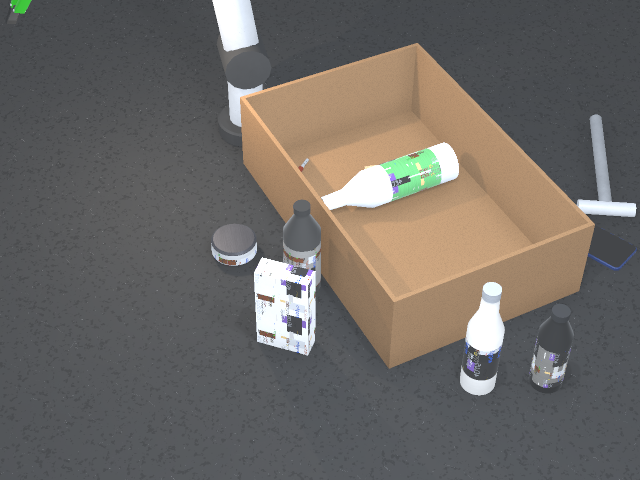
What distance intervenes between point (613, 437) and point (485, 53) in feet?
3.488

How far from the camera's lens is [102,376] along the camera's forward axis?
1972 millimetres

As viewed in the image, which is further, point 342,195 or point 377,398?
point 342,195

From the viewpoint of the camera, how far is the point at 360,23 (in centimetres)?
272.0

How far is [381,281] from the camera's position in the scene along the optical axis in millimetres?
1900

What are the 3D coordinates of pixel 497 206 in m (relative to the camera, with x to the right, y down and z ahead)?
(0.348, -0.066, 2.273)

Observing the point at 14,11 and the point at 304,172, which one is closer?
the point at 14,11

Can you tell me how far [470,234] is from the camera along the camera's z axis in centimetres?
221.7

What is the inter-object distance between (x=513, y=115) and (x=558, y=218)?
456mm

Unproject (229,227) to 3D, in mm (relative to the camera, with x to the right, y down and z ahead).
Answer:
(-170, -24, 2181)

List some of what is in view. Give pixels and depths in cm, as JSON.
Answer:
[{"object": "box", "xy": [285, 305], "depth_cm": 193.4}]

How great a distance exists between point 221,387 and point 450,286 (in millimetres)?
421

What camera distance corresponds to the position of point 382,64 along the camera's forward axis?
235.7 centimetres

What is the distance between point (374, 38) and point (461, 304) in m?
0.923

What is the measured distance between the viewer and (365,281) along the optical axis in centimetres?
195.3

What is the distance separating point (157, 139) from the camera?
2416mm

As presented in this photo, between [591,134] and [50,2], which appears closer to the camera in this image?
[591,134]

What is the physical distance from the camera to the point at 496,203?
2277 mm
